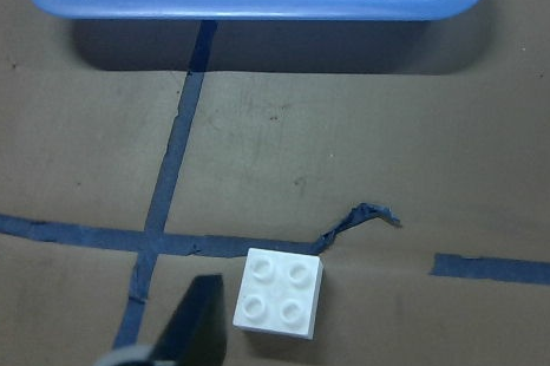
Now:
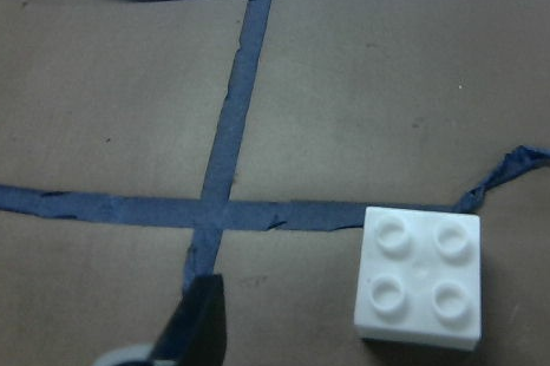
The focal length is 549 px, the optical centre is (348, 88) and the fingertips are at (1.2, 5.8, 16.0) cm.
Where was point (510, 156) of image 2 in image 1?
[355, 210]
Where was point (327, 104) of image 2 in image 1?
[238, 164]
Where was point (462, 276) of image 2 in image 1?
[302, 296]
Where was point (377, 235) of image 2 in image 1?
[252, 268]
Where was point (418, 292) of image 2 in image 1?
[274, 305]
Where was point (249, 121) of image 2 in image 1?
[181, 174]
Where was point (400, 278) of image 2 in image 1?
[263, 296]
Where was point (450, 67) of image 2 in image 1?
[326, 140]
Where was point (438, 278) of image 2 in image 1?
[287, 297]
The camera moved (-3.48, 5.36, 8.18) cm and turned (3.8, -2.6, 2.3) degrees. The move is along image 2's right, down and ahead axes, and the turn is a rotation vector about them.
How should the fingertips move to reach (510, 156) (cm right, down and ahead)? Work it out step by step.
Same point in image 1: (355, 210)
Lens distortion: small
With the camera's turn undone = (355, 210) rotated by (-3.8, 2.6, -2.3) degrees = (386, 248)
Disparity in x = 386 - 510 = -124 px
Pixels from centre = 386 - 348 = 38 px
Depth = (focal length * move right - pixels from centre * move ahead) / disparity = (549 * (-3.48) - 38 * 8.18) / (-124) = (-1910.52 - 310.84) / (-124) = -2221.36 / (-124) = 17.9 cm
Right of the camera = (x - centre x) * depth / focal length = (510 - 348) * 17.9 / 549 = 5.3 cm
Down from the camera = (y - centre y) * depth / focal length = (156 - 88) * 17.9 / 549 = 2.2 cm
From the fingertips = (right, down, depth) - fingertips = (5.3, 2.2, 17.9) - (1.2, 5.8, 16.0) = (4.1, -3.6, 1.9) cm
Between the fingers? no
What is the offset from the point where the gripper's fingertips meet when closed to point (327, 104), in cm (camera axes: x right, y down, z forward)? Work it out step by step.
Same point in image 1: (238, 164)
Lens distortion: small
With the camera's turn undone = (238, 164) rotated by (-3.8, 2.6, -2.3) degrees = (266, 205)
Disparity in y = 205 - 104 = 101 px
Pixels from centre = 205 - 88 = 117 px
Depth = (focal length * move down - pixels from centre * move ahead) / disparity = (549 * 5.36 - 117 * 8.18) / 101 = (2942.64 - 957.06) / 101 = 1985.58 / 101 = 19.7 cm
Right of the camera = (x - centre x) * depth / focal length = (327 - 348) * 19.7 / 549 = -0.8 cm
Down from the camera = (y - centre y) * depth / focal length = (104 - 88) * 19.7 / 549 = 0.6 cm
From the fingertips = (right, down, depth) - fingertips = (-0.8, 0.6, 19.7) - (1.2, 5.8, 16.0) = (-2.0, -5.2, 3.7) cm
Between the fingers? no
